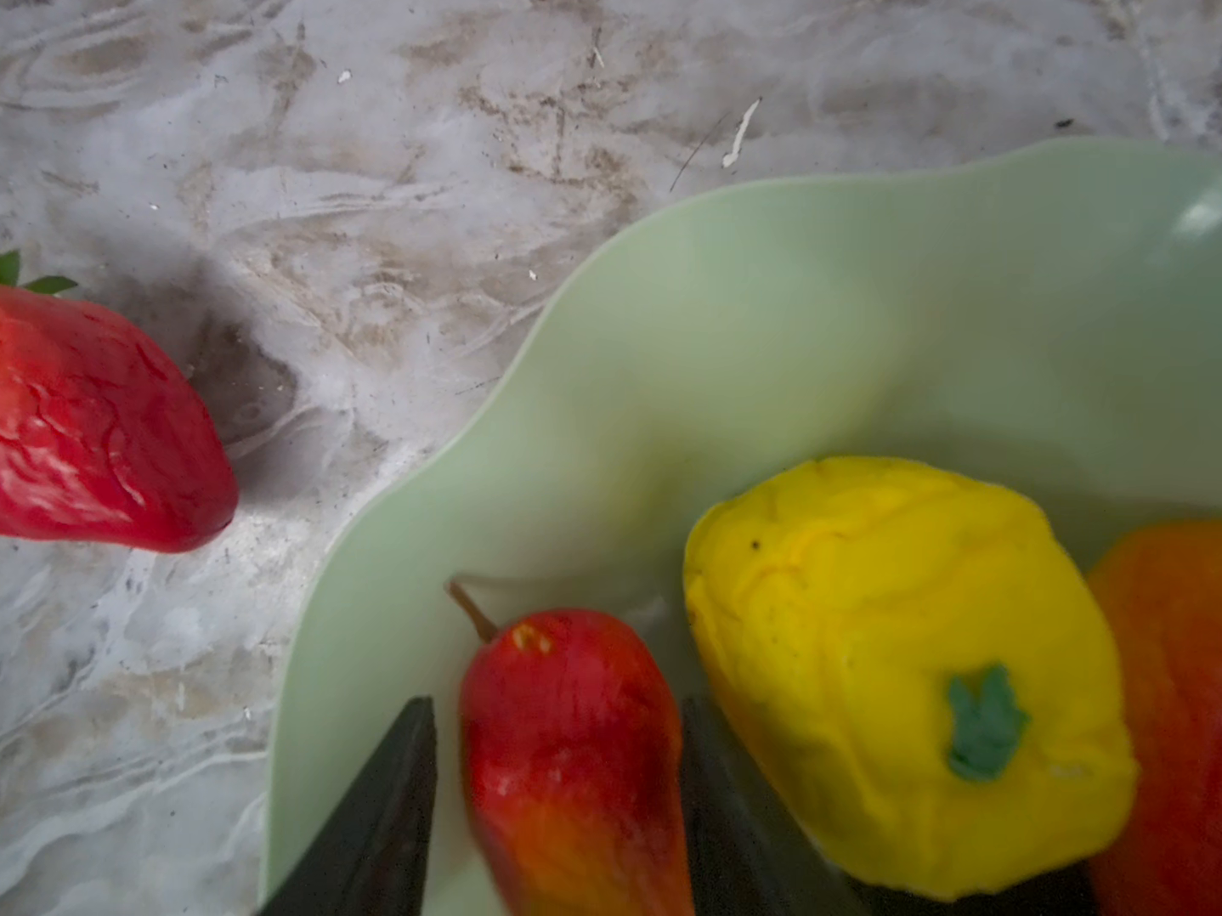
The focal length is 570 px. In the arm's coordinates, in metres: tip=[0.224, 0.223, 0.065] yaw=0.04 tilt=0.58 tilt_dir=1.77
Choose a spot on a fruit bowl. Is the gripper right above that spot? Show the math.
Fruit bowl: pixel (1095, 323)
Spot straight below the gripper: (554, 726)
Error right in the image: about 0.092 m
Error up in the image: about 0.061 m
Image right, in the arm's axes = (cos(yaw), sin(yaw)) = (cos(0.04), sin(0.04)) = (0.999, 0.040)
Image up, in the arm's axes = (-sin(yaw), cos(yaw)) = (-0.040, 0.999)
Move = error right * image right + error up * image up = 0.092 * (0.999, 0.040) + 0.061 * (-0.040, 0.999) = (0.089, 0.065) m
Goal = tip + move = (0.224, 0.223) + (0.089, 0.065) = (0.313, 0.288) m
Length of the move = sqrt(0.089^2 + 0.065^2) = 0.110 m
Lined up (within 0.02 m)? 0.110 >= 0.02, so no
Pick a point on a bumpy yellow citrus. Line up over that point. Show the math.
Bumpy yellow citrus: pixel (880, 578)
Spot straight below the gripper: (554, 726)
Error right in the image: about 0.048 m
Error up in the image: about 0.025 m
Image right, in the arm's axes = (cos(yaw), sin(yaw)) = (cos(0.04), sin(0.04)) = (0.999, 0.040)
Image up, in the arm's axes = (-sin(yaw), cos(yaw)) = (-0.040, 0.999)
Move = error right * image right + error up * image up = 0.048 * (0.999, 0.040) + 0.025 * (-0.040, 0.999) = (0.047, 0.027) m
Goal = tip + move = (0.224, 0.223) + (0.047, 0.027) = (0.271, 0.250) m
Length of the move = sqrt(0.047^2 + 0.027^2) = 0.054 m
Lined up to begin with (within 0.02 m)? 0.054 >= 0.02, so no
